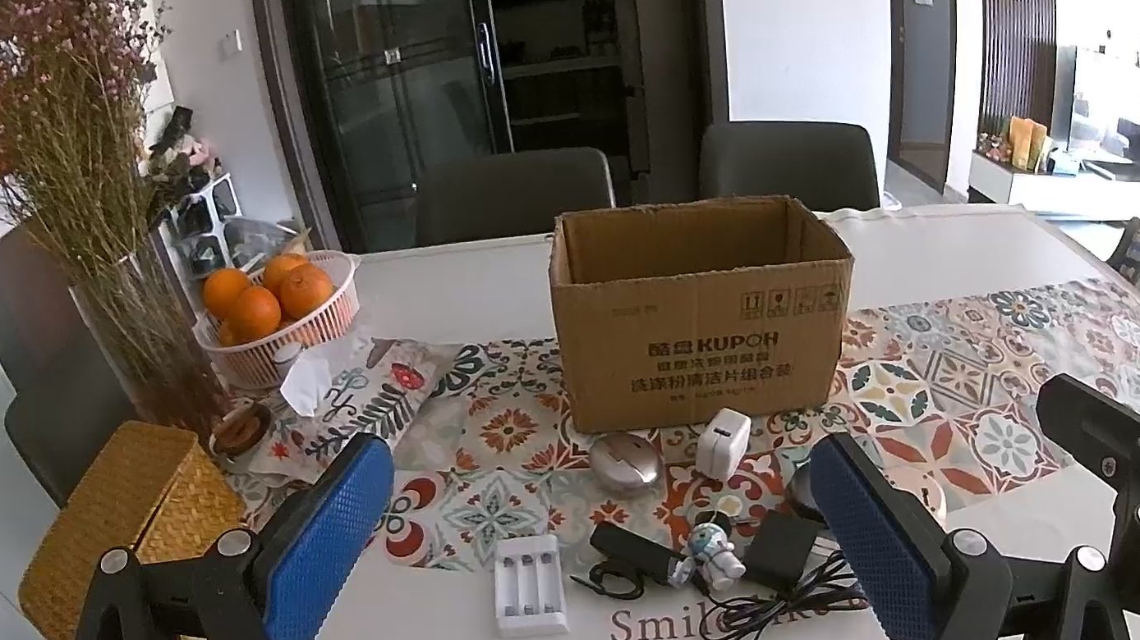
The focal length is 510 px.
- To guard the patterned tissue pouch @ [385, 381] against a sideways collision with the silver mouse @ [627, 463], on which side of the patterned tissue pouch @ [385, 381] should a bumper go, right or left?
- right
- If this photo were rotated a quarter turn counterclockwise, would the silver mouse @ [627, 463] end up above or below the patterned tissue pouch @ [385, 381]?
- above
